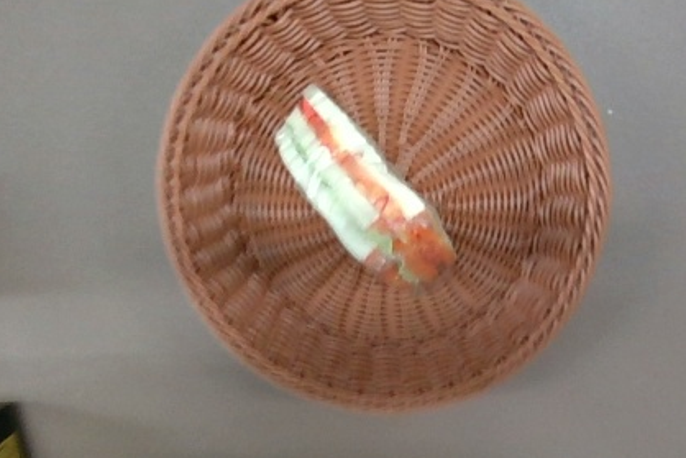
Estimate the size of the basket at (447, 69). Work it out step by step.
True size ≈ 28.7 cm
Opposite edges: (224, 23), (544, 344)
Apparent size = √((544 - 224)² + (344 - 23)²) = 453 px
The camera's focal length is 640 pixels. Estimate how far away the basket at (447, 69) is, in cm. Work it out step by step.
Depth = focal length · true size / apparent size = 640 · 28.7 / 453 = 40.5 cm
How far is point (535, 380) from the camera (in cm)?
50.3
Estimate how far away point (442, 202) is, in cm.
44.8
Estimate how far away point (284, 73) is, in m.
0.428
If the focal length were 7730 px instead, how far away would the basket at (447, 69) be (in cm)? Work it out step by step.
Depth = focal length · true size / apparent size = 7730 · 28.7 / 453 = 489.7 cm
